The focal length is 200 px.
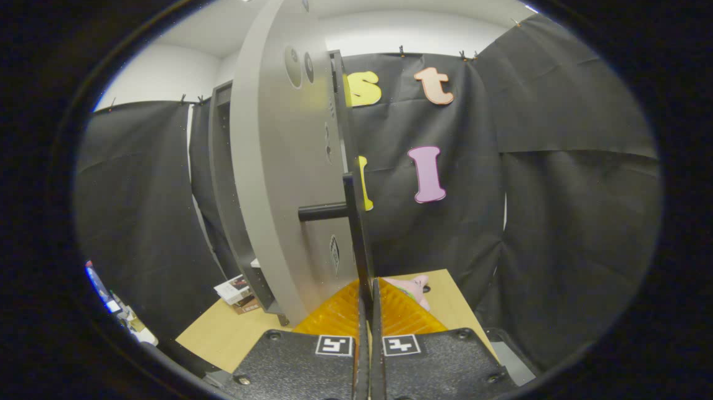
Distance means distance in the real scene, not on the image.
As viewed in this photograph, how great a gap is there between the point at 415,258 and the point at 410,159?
0.61 metres

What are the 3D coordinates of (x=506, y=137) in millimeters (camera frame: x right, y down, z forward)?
(750, -371, 743)

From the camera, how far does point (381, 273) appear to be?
106.2 cm

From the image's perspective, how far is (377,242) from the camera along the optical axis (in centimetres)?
102.8

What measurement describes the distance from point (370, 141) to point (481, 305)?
1431 millimetres

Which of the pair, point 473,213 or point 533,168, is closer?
point 533,168

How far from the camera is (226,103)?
1.386 ft

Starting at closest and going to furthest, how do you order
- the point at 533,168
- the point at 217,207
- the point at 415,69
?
the point at 217,207 < the point at 533,168 < the point at 415,69

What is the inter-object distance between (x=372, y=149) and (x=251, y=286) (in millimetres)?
859

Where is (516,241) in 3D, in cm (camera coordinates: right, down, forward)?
(86.3, 25.7, 79.1)

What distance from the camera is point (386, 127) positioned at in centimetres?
93.2

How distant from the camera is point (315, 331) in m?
0.08

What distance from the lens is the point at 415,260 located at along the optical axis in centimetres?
102.4

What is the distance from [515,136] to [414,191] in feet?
2.08

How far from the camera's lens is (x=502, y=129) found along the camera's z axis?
0.75 m

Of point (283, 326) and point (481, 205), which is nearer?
point (283, 326)

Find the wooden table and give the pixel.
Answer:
[224, 334]

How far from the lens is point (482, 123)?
83.2cm

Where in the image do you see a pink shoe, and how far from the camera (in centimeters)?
(417, 287), 70.4 centimeters

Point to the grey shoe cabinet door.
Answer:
(279, 183)
